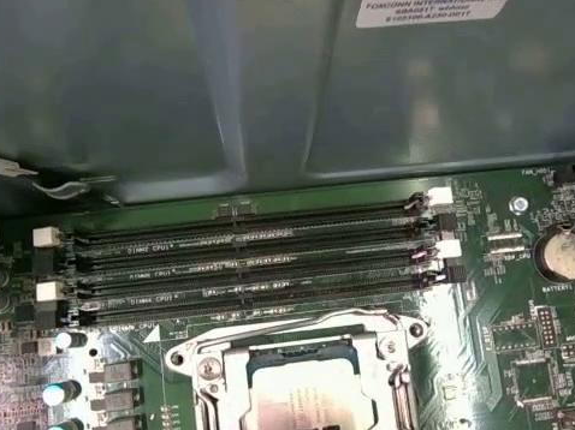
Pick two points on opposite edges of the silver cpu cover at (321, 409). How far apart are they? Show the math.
Physical size: about 8.2 cm
Edges: (198, 427), (414, 396)
Apparent size = sqrt((414 - 198)^2 + (427 - 396)^2) = 218 px
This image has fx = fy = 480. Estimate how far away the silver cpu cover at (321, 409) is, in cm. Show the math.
Distance = focal length * physical size / apparent size = 480 * 8.2 / 218 = 18.1 cm
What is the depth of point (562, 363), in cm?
19.2
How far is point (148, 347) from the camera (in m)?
0.184
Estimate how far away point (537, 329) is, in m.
0.194
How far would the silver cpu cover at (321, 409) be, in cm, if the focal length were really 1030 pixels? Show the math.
Distance = focal length * physical size / apparent size = 1030 * 8.2 / 218 = 38.7 cm
